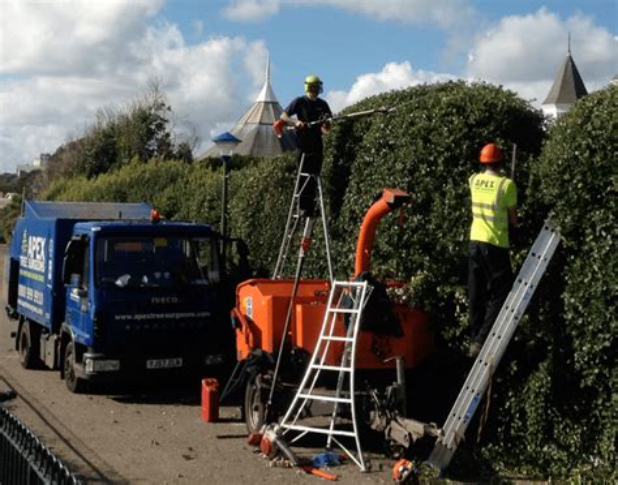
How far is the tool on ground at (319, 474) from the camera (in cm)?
855.1
